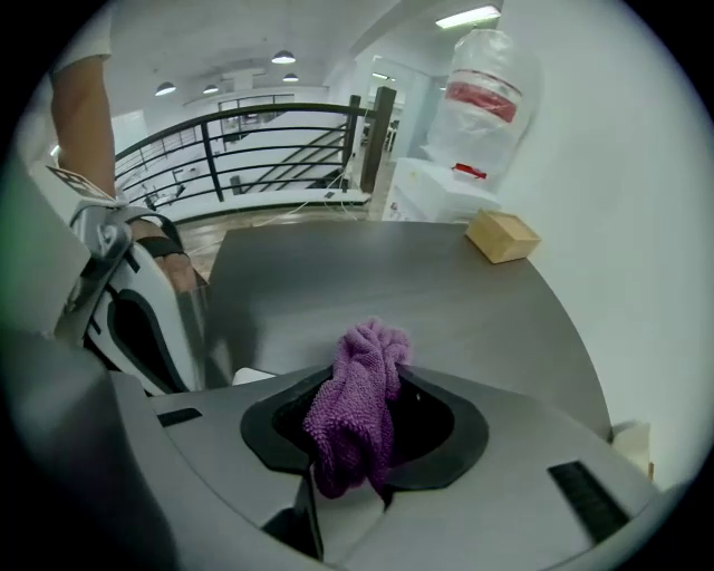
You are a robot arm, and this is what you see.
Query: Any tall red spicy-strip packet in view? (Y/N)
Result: N
Query: Point to the small tan box, then give the depth in centimeters.
Result: (503, 236), 30.1 cm
